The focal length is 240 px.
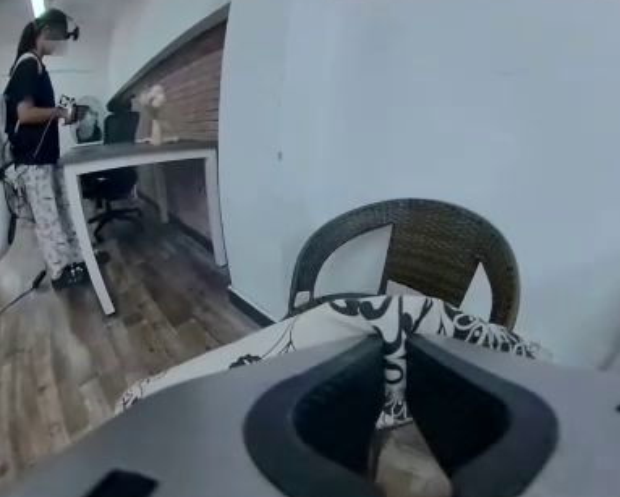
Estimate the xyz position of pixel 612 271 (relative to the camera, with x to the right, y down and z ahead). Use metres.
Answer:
(0.774, 0.104, 0.334)

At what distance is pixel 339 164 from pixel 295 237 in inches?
12.06

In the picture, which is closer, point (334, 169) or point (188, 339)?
point (334, 169)

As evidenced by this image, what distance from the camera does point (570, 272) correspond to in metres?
0.42

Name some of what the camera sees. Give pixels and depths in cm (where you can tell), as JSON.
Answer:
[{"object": "patterned cushion", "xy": [436, 319]}, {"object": "chair", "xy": [420, 250], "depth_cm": 64.8}]

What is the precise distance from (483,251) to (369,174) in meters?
0.43

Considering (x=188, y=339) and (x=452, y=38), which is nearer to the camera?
(x=452, y=38)

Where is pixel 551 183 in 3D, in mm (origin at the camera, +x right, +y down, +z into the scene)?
(586, -147, 396)

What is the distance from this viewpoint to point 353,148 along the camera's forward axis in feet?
2.49

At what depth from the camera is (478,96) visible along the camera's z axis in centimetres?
44.8

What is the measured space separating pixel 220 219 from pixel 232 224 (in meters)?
0.52

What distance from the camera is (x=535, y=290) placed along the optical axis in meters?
0.51

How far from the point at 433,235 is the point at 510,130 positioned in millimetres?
360

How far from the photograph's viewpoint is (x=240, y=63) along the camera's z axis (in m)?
0.77

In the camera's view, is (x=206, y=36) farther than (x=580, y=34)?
Yes

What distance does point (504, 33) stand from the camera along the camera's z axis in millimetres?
334

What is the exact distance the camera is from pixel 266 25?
2.072 ft

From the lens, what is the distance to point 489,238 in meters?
0.46
